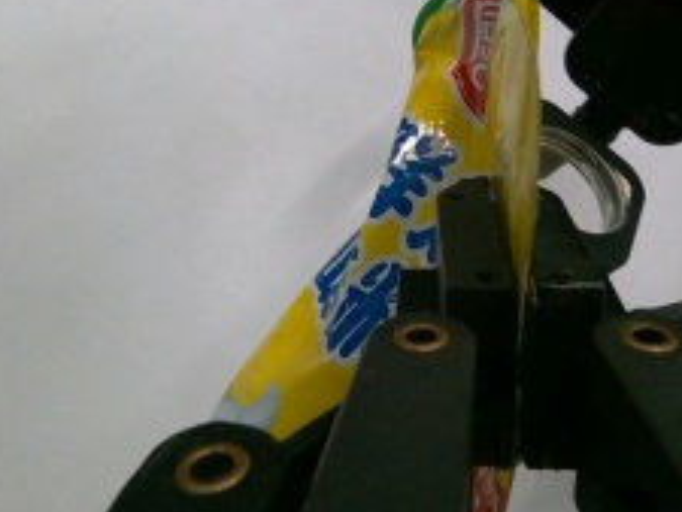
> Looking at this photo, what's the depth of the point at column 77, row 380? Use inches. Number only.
9.6
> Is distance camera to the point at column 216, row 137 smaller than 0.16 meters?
No.
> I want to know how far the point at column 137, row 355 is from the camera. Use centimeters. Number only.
25.6
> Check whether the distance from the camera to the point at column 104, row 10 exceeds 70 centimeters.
No.
